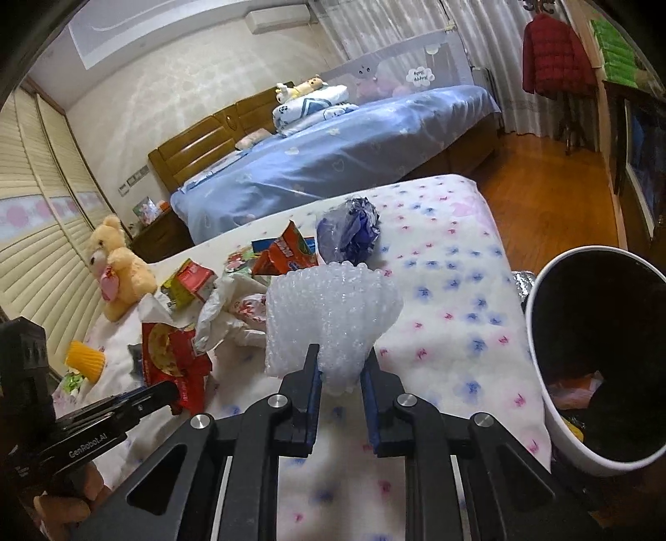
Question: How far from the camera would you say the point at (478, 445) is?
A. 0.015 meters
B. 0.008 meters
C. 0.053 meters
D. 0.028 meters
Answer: C. 0.053 meters

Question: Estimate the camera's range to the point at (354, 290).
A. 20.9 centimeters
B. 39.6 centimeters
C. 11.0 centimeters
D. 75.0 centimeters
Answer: C. 11.0 centimeters

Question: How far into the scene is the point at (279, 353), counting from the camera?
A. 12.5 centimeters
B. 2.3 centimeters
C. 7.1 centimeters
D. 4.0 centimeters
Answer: A. 12.5 centimeters

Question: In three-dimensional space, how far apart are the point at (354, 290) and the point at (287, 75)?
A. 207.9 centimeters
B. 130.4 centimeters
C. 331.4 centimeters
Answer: C. 331.4 centimeters

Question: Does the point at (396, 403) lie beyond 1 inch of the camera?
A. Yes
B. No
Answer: A. Yes

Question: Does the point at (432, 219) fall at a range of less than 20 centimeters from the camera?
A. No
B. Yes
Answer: A. No

